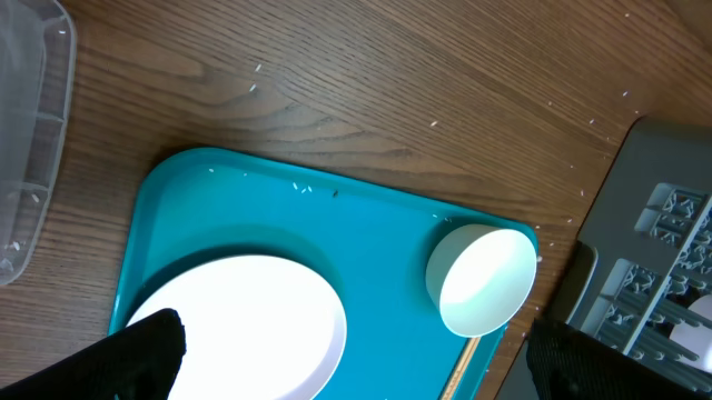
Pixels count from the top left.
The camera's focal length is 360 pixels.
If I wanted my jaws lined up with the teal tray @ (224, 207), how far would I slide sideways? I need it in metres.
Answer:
I'd say 0.102m to the left.
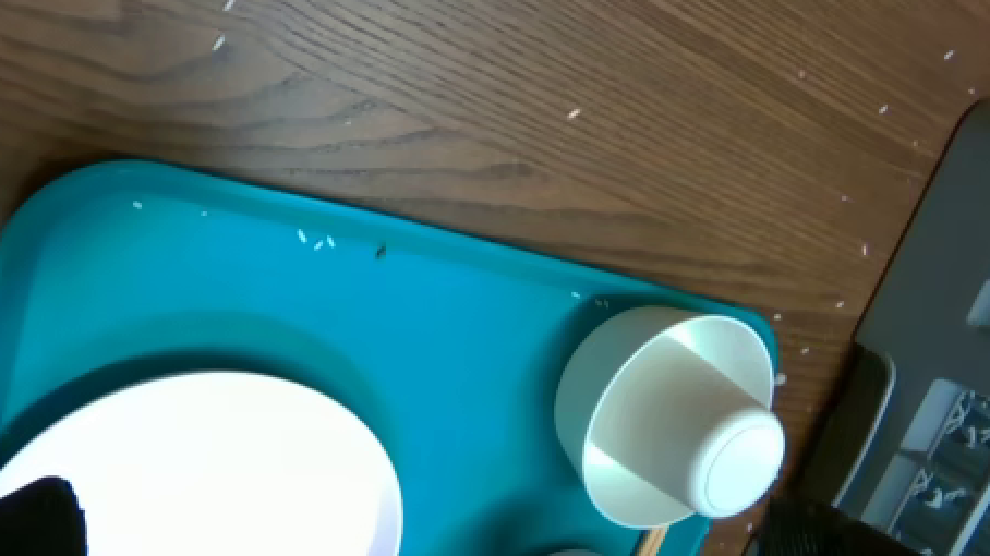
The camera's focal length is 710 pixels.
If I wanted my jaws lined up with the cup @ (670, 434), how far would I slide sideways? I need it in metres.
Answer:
I'd say 0.111m to the right.
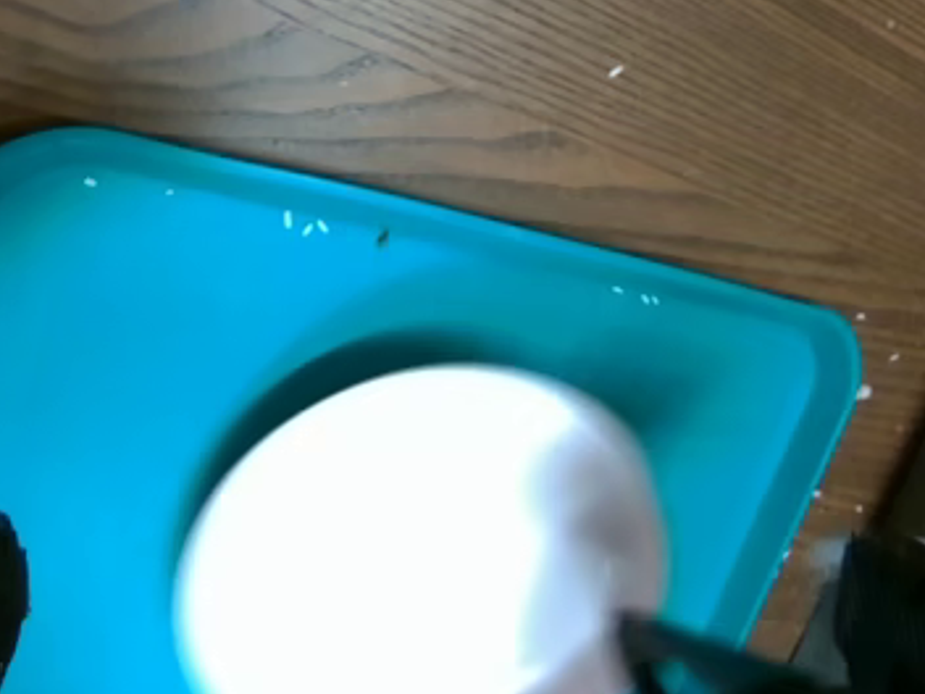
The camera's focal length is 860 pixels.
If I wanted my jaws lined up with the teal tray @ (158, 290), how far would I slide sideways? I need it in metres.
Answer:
I'd say 0.092m to the left.
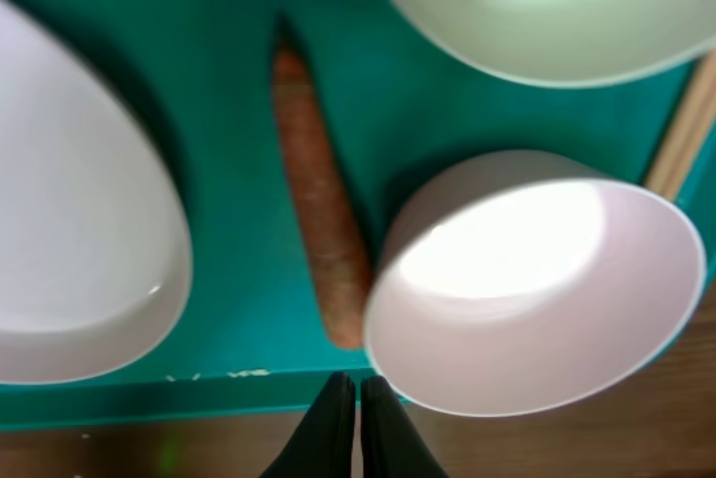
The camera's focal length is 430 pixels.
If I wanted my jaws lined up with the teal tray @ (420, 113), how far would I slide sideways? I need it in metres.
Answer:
I'd say 0.023m to the right.
